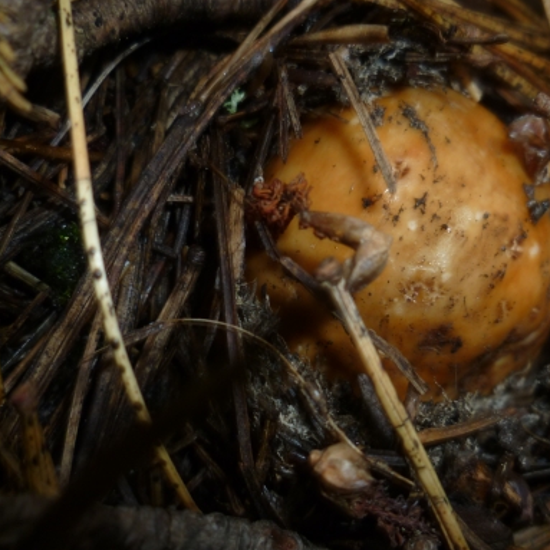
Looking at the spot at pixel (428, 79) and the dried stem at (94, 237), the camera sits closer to the dried stem at (94, 237).
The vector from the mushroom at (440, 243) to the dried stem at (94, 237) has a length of 4 centimetres.
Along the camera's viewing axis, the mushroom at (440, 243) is 10 centimetres out.
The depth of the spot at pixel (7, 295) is 10 centimetres.
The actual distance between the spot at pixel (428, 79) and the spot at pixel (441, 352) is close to 4 centimetres.
